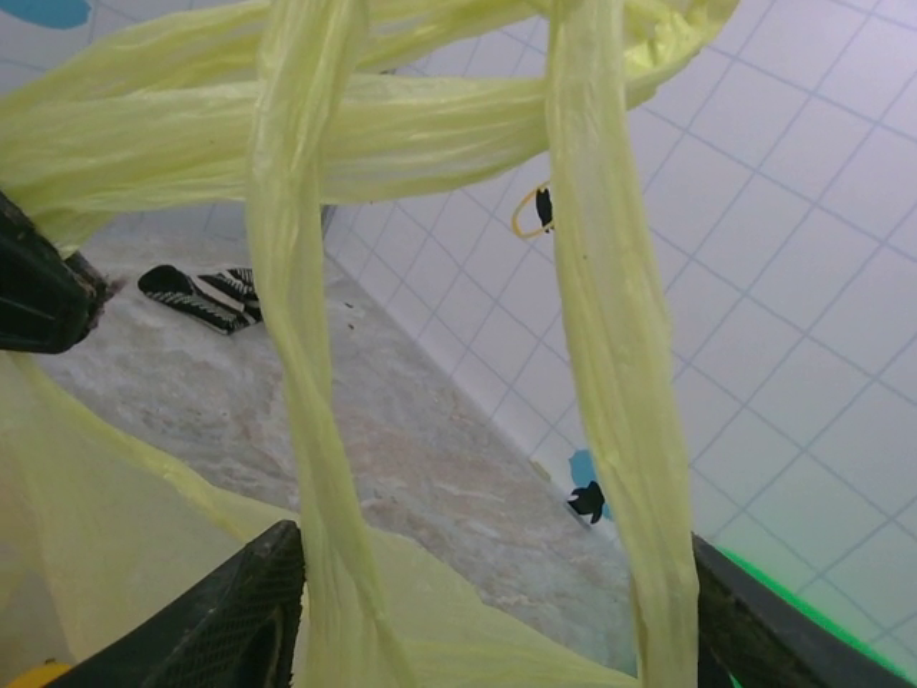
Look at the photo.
Is the thin translucent plastic bag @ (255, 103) less than 20 centimetres from the gripper's fingertips? Write 1 for yes and 0 for no.
=> 1
